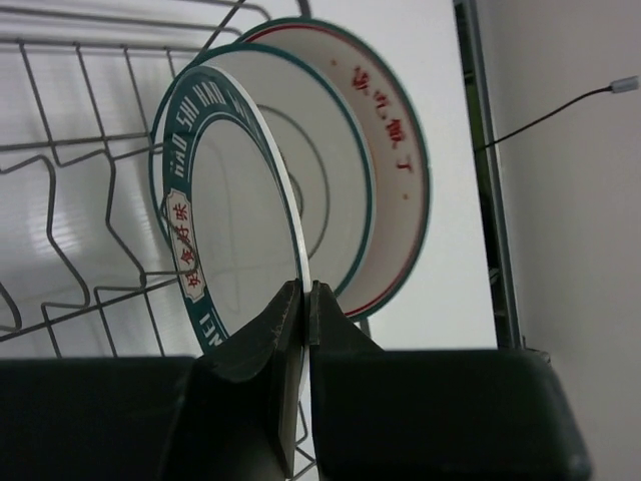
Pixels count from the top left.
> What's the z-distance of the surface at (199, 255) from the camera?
~9.1 inches
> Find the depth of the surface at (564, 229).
~30.1 inches
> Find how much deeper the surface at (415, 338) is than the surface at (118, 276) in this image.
~9.4 inches
